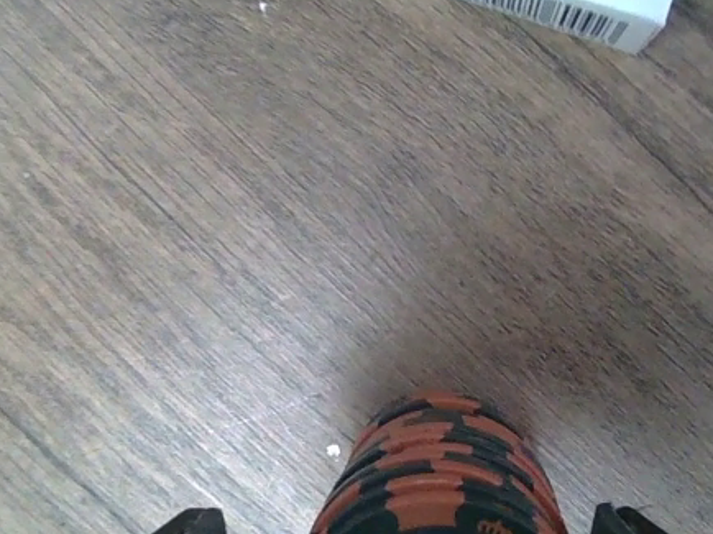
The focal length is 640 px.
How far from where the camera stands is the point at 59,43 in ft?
0.473

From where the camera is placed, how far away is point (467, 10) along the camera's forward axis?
0.427 ft

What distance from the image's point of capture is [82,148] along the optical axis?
0.474ft

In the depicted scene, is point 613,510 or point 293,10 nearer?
point 613,510

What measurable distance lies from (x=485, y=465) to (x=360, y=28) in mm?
90

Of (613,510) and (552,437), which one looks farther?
(552,437)

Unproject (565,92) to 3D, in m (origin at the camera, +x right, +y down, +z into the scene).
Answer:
(0.042, -0.035, 0.128)

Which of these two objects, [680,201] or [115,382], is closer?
[680,201]

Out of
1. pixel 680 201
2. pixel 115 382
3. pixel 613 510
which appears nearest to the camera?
pixel 613 510

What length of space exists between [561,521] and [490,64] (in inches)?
3.44

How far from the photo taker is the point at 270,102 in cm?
13.7

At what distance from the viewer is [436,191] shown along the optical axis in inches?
5.22

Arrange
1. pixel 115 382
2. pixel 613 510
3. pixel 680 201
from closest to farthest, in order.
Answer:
pixel 613 510, pixel 680 201, pixel 115 382

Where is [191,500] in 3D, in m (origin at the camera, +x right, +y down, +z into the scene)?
(-0.037, 0.053, 0.144)

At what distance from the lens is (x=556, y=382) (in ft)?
0.426

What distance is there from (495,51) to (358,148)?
3.3 cm

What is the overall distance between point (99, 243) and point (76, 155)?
2.0cm

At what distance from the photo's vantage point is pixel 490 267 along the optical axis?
13.1 centimetres

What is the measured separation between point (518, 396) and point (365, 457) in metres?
0.044

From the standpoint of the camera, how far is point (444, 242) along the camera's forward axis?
133mm

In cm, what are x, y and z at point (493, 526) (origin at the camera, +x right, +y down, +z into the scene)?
(1.7, 3.3, 7.8)

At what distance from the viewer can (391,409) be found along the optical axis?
0.419ft

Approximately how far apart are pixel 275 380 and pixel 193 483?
0.031 m
